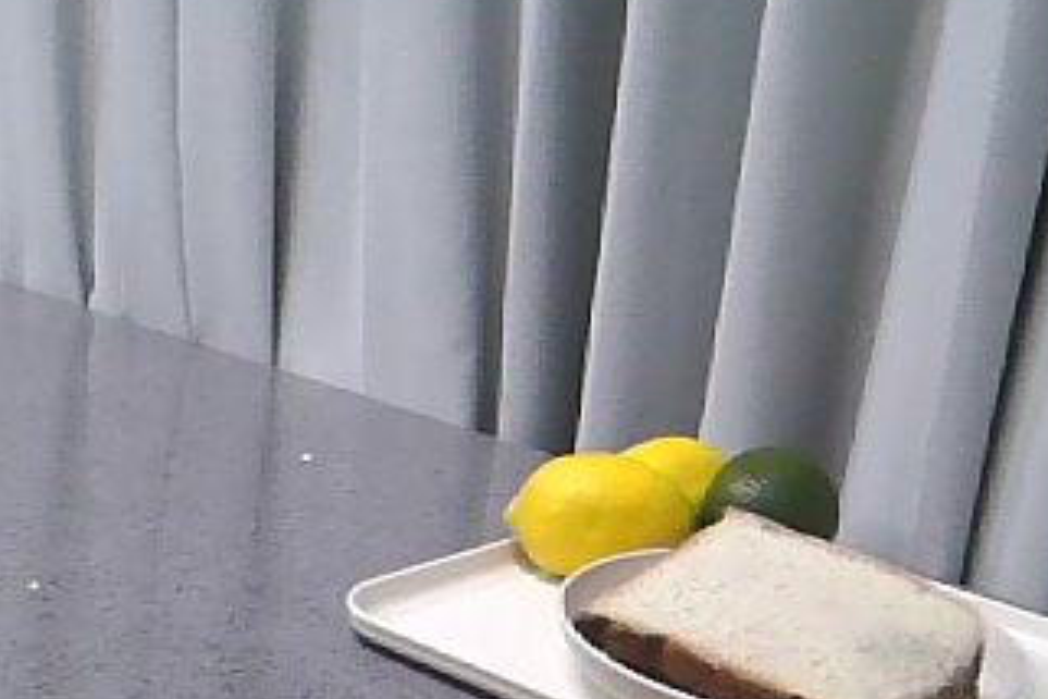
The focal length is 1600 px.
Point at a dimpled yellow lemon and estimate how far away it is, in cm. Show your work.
Location: (589, 507)
Opposite edges: (512, 528), (672, 484)
Apparent size = √((672 - 512)² + (528 - 484)²) = 166 px
Physical size ≈ 8.0 cm
Depth = focal length · physical size / apparent size = 1600 · 8.0 / 166 = 77.1 cm
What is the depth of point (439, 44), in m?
1.023
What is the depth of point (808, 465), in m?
0.794
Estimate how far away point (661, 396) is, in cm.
99.5
